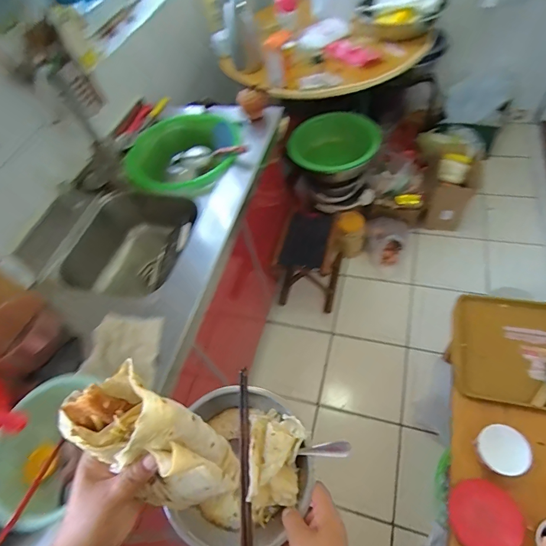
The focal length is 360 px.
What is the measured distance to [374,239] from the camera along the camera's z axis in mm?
1681

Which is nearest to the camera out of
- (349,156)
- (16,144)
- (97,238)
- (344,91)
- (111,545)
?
(111,545)

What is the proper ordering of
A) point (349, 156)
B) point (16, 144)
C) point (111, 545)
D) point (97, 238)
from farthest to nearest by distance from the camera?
1. point (349, 156)
2. point (97, 238)
3. point (16, 144)
4. point (111, 545)

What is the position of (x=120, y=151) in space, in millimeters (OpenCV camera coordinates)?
(-514, -410, 1205)

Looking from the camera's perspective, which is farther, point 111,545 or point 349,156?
point 349,156

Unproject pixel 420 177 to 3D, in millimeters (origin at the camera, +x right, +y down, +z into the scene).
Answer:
(724, -468, 1751)

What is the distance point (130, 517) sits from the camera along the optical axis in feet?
1.09

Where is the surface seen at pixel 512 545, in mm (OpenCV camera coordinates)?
(515, 587, 768)

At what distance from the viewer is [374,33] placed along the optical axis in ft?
4.49

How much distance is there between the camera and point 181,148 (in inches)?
50.00

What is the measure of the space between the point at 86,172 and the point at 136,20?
72.7 cm

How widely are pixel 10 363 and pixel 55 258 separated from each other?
39.9 centimetres

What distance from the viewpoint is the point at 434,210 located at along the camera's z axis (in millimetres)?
1742

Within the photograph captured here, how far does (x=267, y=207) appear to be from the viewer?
1.53 m

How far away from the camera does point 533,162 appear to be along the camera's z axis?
1.90 metres

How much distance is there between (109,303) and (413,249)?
1.41 m

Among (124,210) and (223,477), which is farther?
(124,210)

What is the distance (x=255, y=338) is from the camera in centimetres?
161.5

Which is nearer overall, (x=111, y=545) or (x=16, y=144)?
(x=111, y=545)

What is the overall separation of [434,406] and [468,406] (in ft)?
1.25

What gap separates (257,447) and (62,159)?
3.253 ft

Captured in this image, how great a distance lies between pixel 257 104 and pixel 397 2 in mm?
641

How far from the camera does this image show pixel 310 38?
145.5 centimetres
